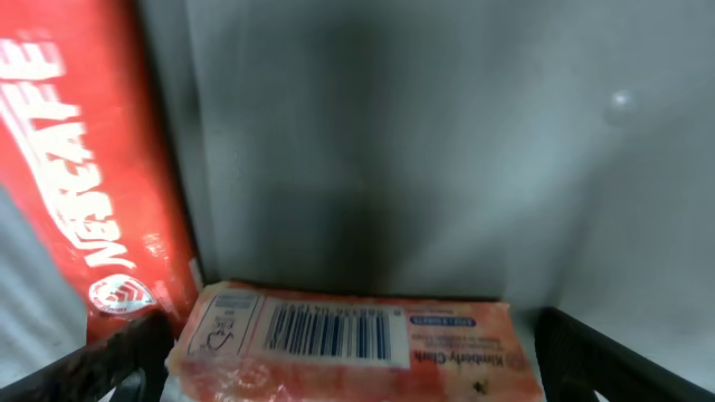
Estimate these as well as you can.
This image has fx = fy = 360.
viewer distance to the surface at (167, 50):
6.2 cm
depth reading for the surface at (446, 333):
8.3 cm
the surface at (446, 333) to the surface at (340, 228) straight line:
3.4 cm
depth reading for the surface at (340, 228):
8.1 cm
depth of the surface at (622, 204):
7.3 cm
spatial distance the surface at (167, 50) to the surface at (193, 144):
1.7 cm
the surface at (193, 144) z distance from camera:
7.1 cm
